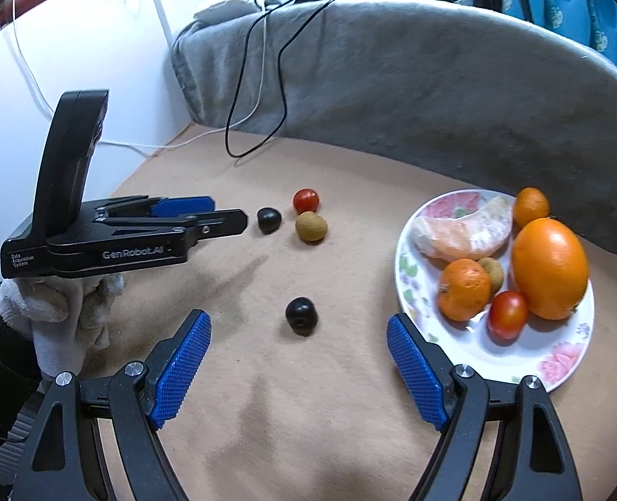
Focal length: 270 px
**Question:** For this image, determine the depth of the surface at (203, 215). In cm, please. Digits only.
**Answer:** 17.1

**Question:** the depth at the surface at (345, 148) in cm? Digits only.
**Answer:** 32.2

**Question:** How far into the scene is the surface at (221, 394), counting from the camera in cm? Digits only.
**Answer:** 15.6

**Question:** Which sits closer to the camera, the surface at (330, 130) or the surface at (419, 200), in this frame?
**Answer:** surface at (419, 200)

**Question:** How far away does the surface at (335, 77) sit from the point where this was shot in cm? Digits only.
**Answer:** 25.1

